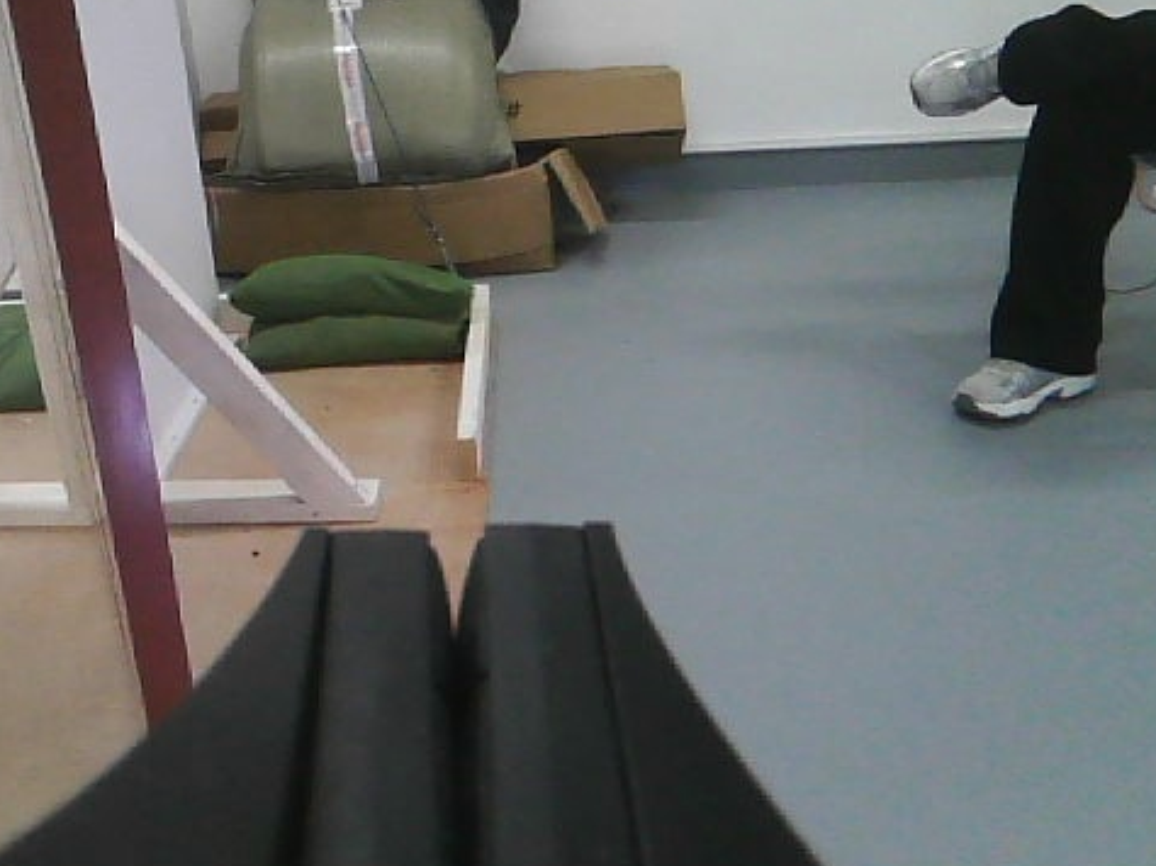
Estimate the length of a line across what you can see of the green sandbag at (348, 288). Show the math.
Actual span ≈ 45.2 cm
Endpoints: (234, 288), (470, 288)
Span in pixels = 470 − 234 = 236 px
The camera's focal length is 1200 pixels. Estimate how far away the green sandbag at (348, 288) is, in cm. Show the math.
Distance from the camera = focal length × actual span / span in pixels = 1200 × 45.2 / 236 = 229.8 cm
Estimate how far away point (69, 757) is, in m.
1.39
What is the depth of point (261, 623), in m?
0.10
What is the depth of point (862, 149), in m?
3.20
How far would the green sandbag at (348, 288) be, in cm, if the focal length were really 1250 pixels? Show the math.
Distance from the camera = focal length × actual span / span in pixels = 1250 × 45.2 / 236 = 239.4 cm
